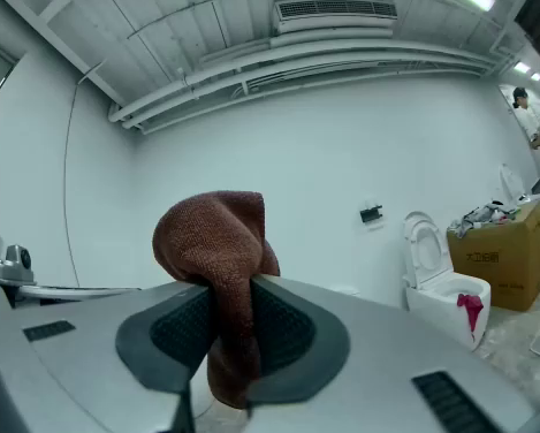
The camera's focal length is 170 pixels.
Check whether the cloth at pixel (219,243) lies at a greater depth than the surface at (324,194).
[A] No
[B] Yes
[A]
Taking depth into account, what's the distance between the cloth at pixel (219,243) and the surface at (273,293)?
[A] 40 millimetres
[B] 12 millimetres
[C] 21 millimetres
[A]
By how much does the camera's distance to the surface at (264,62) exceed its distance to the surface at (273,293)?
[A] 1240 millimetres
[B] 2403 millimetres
[A]
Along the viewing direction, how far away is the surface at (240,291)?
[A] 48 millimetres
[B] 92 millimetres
[B]
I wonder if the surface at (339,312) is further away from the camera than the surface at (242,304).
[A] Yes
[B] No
[B]
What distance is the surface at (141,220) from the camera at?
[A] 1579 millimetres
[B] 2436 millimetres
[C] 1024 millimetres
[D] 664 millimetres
[A]
